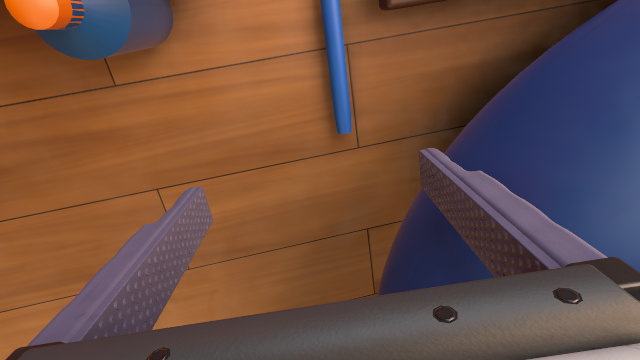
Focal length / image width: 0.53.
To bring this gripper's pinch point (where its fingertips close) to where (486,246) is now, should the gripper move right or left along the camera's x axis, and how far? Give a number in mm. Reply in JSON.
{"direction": "right", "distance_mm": 66}

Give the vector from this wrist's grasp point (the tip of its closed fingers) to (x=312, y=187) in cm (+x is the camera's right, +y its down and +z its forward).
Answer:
(-0.4, 0.4, 15.6)

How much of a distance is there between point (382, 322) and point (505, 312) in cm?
2.4

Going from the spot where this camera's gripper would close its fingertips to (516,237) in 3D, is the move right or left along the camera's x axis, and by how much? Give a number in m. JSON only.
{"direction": "right", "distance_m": 0.065}

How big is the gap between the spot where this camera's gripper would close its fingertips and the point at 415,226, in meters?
0.078

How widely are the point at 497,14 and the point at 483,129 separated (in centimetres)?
15.9

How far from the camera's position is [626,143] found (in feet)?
0.547

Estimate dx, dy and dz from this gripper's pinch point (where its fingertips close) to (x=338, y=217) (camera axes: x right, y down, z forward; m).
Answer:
(0.025, 0.038, 0.177)

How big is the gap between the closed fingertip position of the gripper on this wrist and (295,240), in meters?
0.192

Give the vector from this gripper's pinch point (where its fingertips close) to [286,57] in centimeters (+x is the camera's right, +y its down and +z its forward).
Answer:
(-2.6, -11.3, 10.0)

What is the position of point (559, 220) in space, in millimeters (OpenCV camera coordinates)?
(117, 20, 168)

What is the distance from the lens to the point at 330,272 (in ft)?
1.359

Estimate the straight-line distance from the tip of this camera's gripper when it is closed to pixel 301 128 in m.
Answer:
0.140

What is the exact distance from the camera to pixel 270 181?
1.160 feet

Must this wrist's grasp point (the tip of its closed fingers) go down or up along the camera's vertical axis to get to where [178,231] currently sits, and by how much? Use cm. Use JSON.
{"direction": "down", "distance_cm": 2.1}

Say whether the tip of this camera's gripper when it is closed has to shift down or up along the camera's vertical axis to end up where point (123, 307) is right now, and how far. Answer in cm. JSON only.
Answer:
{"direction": "down", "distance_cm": 3.9}

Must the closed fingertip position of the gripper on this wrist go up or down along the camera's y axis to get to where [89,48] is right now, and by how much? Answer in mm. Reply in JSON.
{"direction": "up", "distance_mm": 74}

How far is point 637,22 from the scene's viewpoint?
8.17 inches

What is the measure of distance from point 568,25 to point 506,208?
1.061 ft

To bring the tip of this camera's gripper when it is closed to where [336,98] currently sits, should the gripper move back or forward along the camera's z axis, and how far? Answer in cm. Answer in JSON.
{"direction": "forward", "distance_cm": 10.8}
